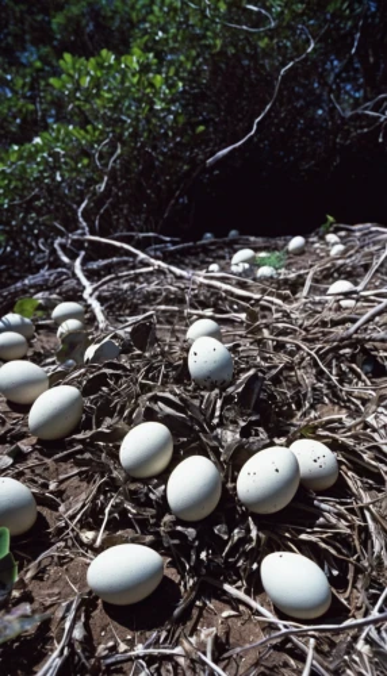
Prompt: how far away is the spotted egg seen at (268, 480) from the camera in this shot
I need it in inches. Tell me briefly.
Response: Looks like 23.2 in.

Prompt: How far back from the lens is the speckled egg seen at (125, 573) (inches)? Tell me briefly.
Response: I'd say 22.1 in.

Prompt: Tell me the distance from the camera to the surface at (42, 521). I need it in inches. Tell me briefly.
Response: About 25.9 in from the camera.

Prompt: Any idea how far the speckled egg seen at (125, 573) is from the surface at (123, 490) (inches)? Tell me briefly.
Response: ~3.6 in

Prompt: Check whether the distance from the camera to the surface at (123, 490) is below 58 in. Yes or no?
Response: yes

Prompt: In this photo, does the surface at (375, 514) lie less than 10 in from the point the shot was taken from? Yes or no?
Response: no

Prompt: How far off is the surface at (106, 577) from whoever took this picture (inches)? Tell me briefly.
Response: Roughly 22.0 in.

